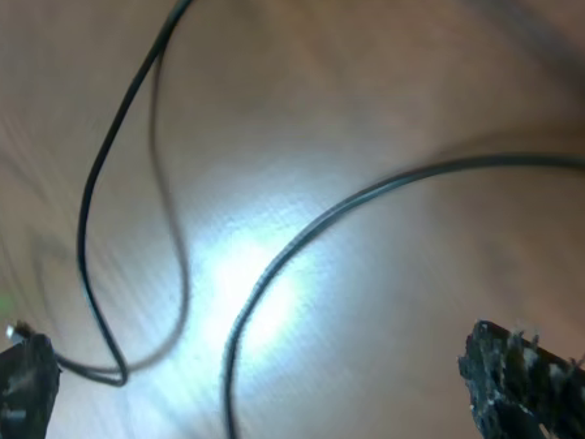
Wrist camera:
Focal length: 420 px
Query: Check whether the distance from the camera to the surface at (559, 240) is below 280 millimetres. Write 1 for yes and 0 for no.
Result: 1
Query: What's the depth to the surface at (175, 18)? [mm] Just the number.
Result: 216
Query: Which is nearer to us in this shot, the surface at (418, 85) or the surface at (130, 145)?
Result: surface at (418, 85)
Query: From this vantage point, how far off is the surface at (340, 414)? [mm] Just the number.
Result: 217
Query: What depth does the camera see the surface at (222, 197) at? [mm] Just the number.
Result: 223
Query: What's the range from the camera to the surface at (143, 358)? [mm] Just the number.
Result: 262
